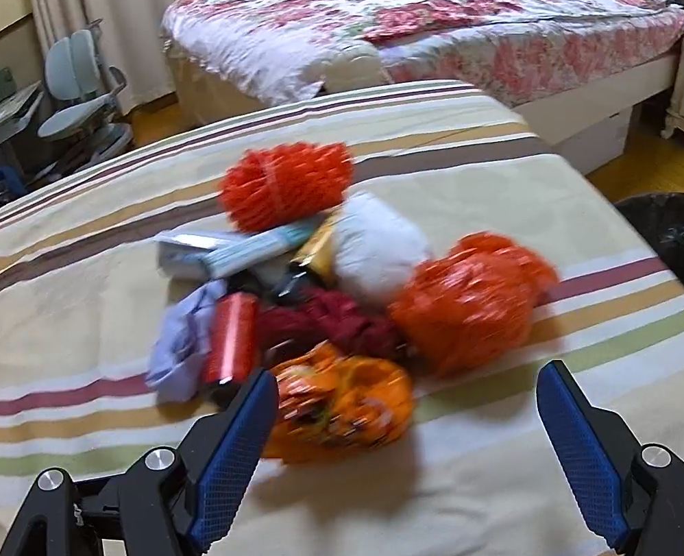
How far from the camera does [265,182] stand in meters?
0.23

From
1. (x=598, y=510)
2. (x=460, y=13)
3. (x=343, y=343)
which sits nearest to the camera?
(x=598, y=510)

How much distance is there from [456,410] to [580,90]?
112.3cm

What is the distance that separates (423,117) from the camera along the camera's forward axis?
0.35m

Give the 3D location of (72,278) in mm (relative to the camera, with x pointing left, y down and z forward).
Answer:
(203, 2, 268)

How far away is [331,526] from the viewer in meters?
0.13

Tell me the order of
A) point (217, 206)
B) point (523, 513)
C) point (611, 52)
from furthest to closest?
point (611, 52)
point (217, 206)
point (523, 513)

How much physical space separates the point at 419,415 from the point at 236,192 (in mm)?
154

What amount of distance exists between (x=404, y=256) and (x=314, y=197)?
76mm

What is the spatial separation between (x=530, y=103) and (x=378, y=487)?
96.0 cm

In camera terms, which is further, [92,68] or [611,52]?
[92,68]

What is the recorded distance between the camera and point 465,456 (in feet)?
0.47

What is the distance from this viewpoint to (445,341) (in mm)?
151

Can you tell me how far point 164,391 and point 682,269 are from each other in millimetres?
457

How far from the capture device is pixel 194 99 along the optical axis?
1.77 meters

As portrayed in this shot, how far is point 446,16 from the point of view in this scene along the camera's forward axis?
0.67 m

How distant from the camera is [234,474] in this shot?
8.6 cm

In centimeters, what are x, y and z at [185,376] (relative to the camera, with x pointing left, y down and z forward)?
(7.0, 4.3, 17.3)

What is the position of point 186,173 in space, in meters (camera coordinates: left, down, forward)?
(0.140, -0.090, 0.346)

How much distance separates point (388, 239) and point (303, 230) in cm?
6.3

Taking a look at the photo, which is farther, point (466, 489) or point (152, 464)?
point (466, 489)

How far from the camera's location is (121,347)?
0.21 meters

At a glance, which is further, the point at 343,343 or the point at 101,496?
the point at 343,343
